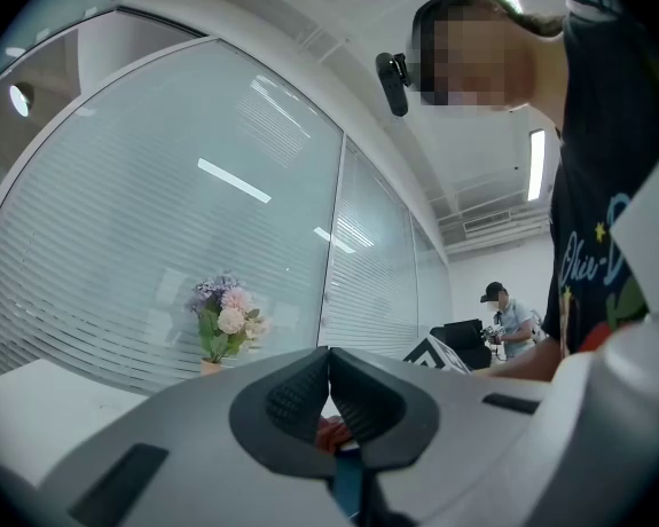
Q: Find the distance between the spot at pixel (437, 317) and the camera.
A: 72.0 inches.
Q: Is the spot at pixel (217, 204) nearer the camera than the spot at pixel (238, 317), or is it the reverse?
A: The spot at pixel (238, 317).
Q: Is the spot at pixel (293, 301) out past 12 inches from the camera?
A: Yes.
